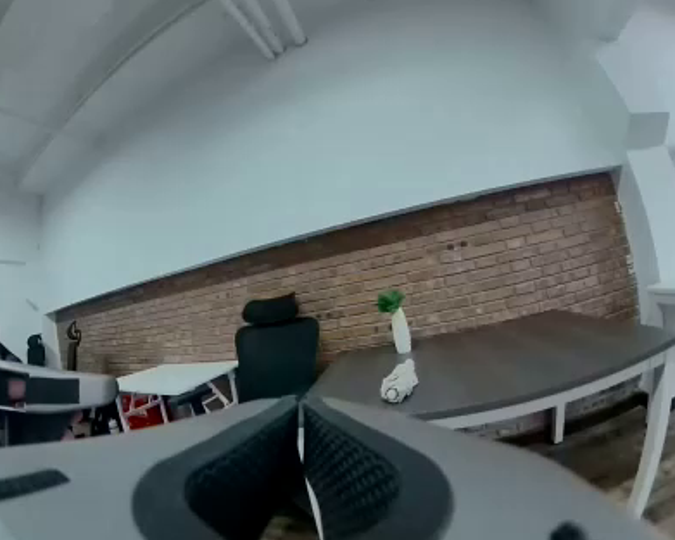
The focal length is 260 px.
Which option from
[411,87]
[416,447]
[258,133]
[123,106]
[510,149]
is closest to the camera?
[416,447]

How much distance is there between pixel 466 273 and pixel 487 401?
0.88 meters

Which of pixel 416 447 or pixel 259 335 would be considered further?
pixel 259 335

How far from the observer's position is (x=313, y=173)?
1.41 meters

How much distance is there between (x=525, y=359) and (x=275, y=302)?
1.17 meters

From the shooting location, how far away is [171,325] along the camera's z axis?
1.72m

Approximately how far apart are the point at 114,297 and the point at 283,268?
1.79m

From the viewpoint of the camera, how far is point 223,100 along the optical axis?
5.200ft

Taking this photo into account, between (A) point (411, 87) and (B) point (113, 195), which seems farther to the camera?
(B) point (113, 195)

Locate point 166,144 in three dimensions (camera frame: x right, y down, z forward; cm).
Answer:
(-133.4, -102.3, 168.7)

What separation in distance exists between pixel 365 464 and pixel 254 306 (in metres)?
1.46

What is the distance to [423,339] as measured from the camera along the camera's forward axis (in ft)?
4.35

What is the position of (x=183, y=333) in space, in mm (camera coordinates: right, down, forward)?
(-1123, 480, 1689)

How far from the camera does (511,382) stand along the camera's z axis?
0.61 m

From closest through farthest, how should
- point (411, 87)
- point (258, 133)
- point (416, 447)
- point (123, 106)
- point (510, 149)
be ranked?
point (416, 447), point (510, 149), point (411, 87), point (258, 133), point (123, 106)

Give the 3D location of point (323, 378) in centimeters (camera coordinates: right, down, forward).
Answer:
(-4.8, 43.0, 98.7)

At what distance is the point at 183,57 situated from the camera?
1.55m

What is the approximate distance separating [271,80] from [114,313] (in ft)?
7.89

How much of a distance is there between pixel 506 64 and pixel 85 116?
352.7 cm

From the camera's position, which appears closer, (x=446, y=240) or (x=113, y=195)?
(x=446, y=240)

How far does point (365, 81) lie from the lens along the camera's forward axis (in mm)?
1372

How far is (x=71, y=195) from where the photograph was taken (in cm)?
204.0

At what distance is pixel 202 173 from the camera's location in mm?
1577
